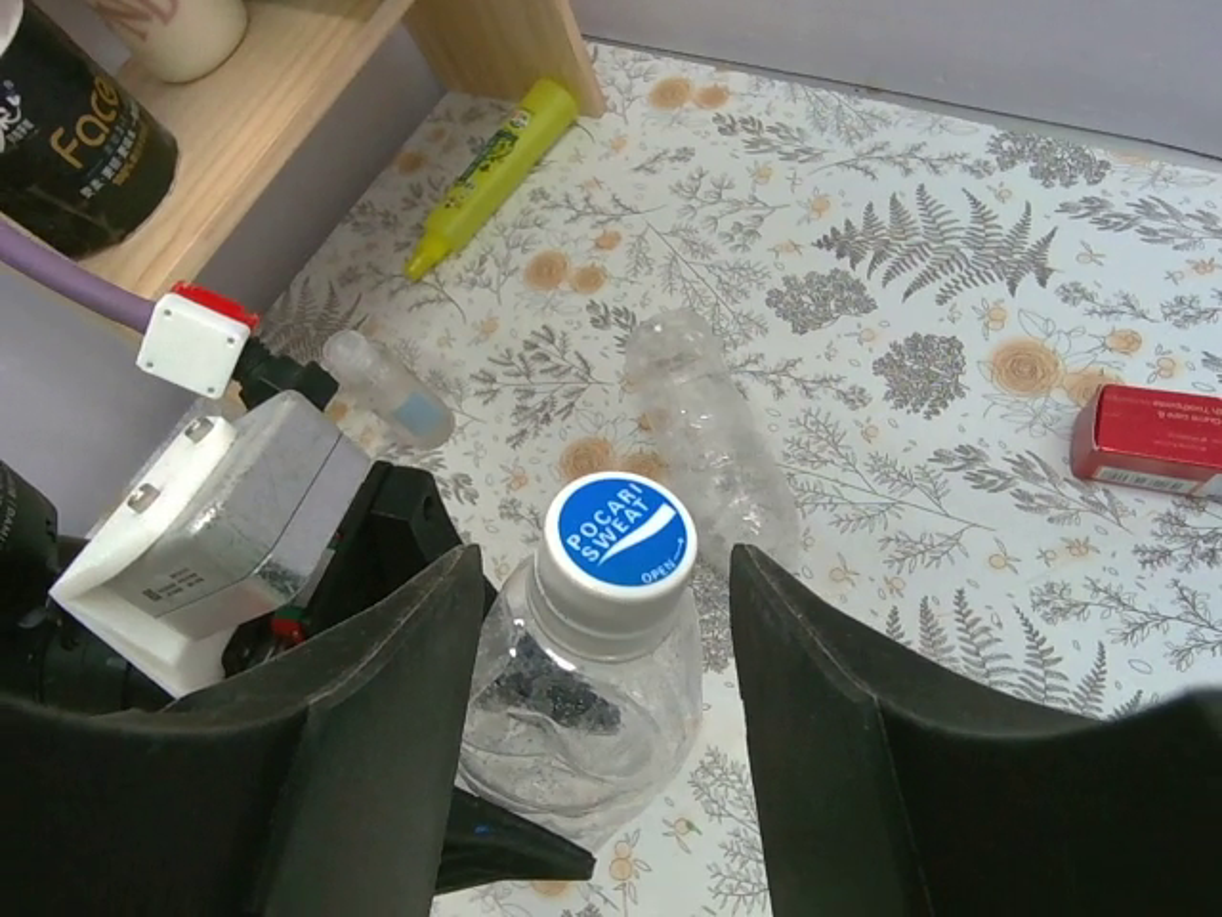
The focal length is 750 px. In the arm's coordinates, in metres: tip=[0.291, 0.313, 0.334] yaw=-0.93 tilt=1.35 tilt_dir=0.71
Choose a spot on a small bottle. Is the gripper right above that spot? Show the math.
Small bottle: at (583, 715)
Going straight down, the gripper lands at: (604, 563)
Gap right in the image ≈ -0.017 m
Gap up in the image ≈ -0.022 m
Image right, in the arm's axes = (cos(yaw), sin(yaw)) = (cos(-0.93), sin(-0.93)) = (0.598, -0.802)
Image up, in the arm's axes = (-sin(yaw), cos(yaw)) = (0.802, 0.598)
Move = gap right × image right + gap up × image up = -0.017 × (0.598, -0.802) + (-0.022) × (0.802, 0.598) = (-0.028, 0.000) m
New position = tip + move = (0.291, 0.313) + (-0.028, 0.000) = (0.263, 0.313) m
Length of the move = √((-0.028)² + 0.000²) = 0.028 m
Lined up (within 0.02 m)? 0.028 ≥ 0.02, so no
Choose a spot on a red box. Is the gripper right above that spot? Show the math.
Red box: at (1138, 438)
Going straight down, the gripper lands at: (604, 563)
Gap right in the image ≈ 0.200 m
Gap up in the image ≈ 0.138 m
Image right, in the arm's axes = (cos(yaw), sin(yaw)) = (cos(-0.93), sin(-0.93)) = (0.598, -0.802)
Image up, in the arm's axes = (-sin(yaw), cos(yaw)) = (0.802, 0.598)
Move = gap right × image right + gap up × image up = 0.200 × (0.598, -0.802) + 0.138 × (0.802, 0.598) = (0.230, -0.078) m
New position = tip + move = (0.291, 0.313) + (0.230, -0.078) = (0.521, 0.235) m
Length of the move = √(0.230² + (-0.078)²) = 0.243 m
Lined up (within 0.02 m)? 0.243 ≥ 0.02, so no
